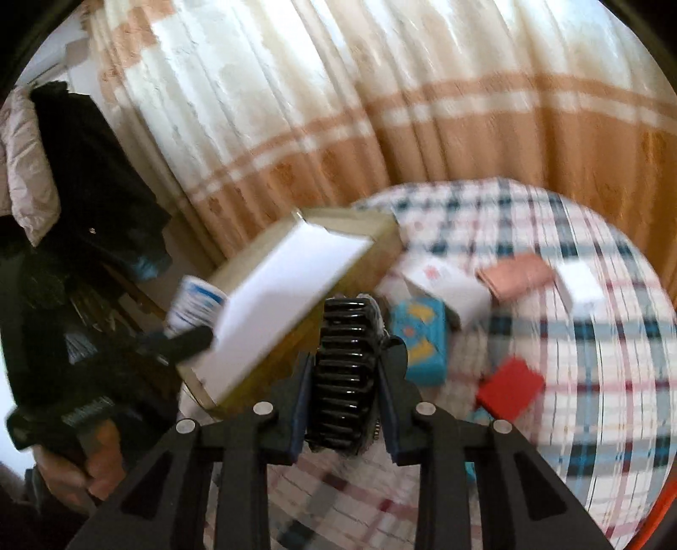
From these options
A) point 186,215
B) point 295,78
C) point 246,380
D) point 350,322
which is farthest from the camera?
point 186,215

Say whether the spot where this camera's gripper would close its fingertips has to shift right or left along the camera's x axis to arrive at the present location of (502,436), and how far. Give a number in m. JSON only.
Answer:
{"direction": "right", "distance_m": 0.047}

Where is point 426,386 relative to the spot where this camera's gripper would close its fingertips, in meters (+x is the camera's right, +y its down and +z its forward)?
(0.063, 0.034, 0.049)

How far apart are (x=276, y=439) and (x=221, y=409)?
0.138m

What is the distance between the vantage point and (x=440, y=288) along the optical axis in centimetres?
21.5

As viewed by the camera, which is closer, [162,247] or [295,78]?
[295,78]

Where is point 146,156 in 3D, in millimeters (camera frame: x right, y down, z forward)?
(-856, -593, 782)

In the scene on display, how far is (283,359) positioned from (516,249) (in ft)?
0.872

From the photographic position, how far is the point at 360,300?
0.368ft

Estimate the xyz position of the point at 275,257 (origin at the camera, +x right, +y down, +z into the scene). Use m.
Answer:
(-0.101, -0.053, 0.389)

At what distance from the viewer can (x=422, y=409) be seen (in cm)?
7.5

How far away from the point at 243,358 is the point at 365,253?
6.69 inches

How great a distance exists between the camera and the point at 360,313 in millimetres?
108

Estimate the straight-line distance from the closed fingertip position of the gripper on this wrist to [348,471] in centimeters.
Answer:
9.2

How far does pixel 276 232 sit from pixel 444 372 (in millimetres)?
323

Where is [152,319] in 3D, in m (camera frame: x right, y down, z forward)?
(-0.854, 0.124, 0.943)

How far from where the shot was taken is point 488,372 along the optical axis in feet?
0.547

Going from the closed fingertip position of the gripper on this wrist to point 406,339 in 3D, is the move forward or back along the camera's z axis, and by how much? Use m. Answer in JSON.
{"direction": "forward", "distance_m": 0.055}

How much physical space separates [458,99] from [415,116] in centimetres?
9.1

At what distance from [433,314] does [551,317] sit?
0.367 ft

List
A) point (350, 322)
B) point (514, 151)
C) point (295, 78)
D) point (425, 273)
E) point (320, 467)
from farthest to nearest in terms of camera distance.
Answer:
1. point (295, 78)
2. point (514, 151)
3. point (425, 273)
4. point (320, 467)
5. point (350, 322)

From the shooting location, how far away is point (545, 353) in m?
0.151

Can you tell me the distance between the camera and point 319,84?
45.9cm

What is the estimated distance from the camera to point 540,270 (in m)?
0.187

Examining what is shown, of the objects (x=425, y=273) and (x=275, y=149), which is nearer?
(x=425, y=273)

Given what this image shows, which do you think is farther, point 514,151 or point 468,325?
point 514,151

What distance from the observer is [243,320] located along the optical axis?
30.9 centimetres
